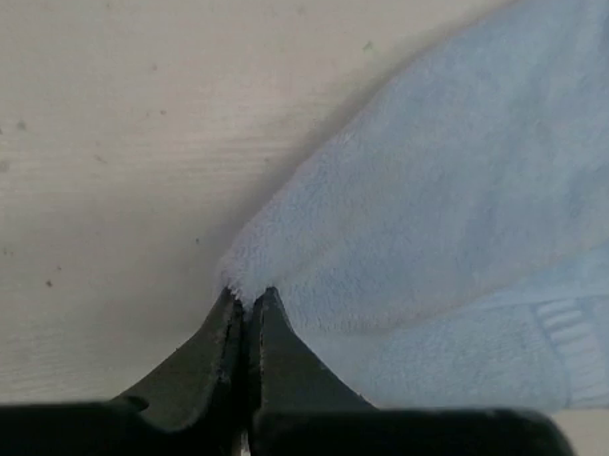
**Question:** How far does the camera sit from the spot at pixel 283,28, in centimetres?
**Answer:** 20.6 centimetres

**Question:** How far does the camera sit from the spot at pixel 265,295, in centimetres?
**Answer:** 13.4 centimetres

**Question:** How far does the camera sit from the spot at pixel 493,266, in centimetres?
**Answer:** 22.0 centimetres

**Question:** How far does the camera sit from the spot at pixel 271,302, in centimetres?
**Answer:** 12.9 centimetres

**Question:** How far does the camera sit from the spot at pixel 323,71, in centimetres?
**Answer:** 21.2 centimetres

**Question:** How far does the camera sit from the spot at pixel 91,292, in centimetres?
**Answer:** 19.0 centimetres

